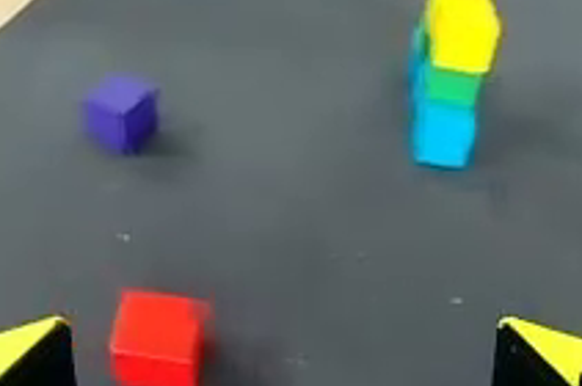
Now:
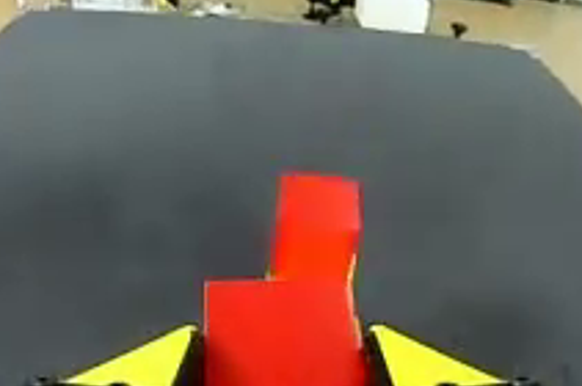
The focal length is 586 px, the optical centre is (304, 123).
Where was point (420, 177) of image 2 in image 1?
[528, 8]
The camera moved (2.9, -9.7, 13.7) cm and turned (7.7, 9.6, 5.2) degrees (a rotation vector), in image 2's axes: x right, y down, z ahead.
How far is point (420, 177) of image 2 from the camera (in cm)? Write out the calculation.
Same point in image 1: (528, 8)
Lens distortion: too large to triangulate
Depth by eye ≈ 45.2 cm
